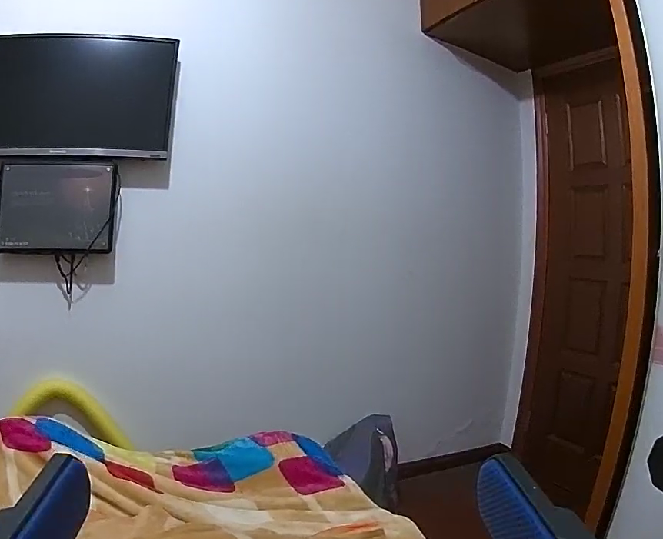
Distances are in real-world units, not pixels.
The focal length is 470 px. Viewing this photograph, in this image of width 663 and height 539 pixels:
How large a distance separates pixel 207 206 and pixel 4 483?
117.0 centimetres

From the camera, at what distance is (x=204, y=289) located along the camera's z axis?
160.6 cm

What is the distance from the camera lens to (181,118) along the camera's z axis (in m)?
1.55

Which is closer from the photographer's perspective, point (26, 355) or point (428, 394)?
point (26, 355)

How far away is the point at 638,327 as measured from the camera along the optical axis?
1073 mm

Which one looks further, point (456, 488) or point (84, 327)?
point (456, 488)

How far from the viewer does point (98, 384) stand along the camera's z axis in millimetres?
1440

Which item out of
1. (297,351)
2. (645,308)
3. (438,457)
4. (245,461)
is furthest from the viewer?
(438,457)

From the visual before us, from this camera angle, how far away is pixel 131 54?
1.38m

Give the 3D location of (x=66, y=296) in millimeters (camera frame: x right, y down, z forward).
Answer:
(-871, 71, 1390)

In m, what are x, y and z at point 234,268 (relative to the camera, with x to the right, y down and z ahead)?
(-0.342, -0.005, 1.651)

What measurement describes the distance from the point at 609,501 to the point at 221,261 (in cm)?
149.1

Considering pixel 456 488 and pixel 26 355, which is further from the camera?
pixel 456 488

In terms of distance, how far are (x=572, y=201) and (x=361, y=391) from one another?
1.33m

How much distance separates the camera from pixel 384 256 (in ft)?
6.33

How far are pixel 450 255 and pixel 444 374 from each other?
54.6 centimetres

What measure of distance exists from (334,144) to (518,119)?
115.1cm

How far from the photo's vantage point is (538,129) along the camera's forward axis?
2209 mm

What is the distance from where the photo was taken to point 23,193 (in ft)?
4.10

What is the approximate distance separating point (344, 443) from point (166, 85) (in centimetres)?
143.1

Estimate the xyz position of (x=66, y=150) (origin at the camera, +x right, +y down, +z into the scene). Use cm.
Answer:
(-82.8, -40.5, 130.9)

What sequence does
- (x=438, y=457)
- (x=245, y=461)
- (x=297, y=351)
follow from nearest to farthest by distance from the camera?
(x=245, y=461), (x=297, y=351), (x=438, y=457)

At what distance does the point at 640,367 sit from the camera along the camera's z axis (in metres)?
1.07
